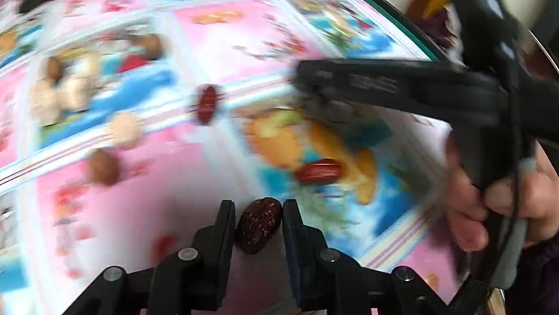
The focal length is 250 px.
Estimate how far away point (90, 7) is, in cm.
22.7
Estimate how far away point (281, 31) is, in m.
0.237
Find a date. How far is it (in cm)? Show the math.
Position in the image: (260, 221)
Edges: (239, 248), (276, 199)
Span in the image = √((276 − 239)² + (248 − 199)²) = 61 px
True span ≈ 3.1 cm
Depth = focal length × true span / span in the image = 250 × 3.1 / 61 = 12.7 cm
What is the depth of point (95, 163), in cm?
11.6
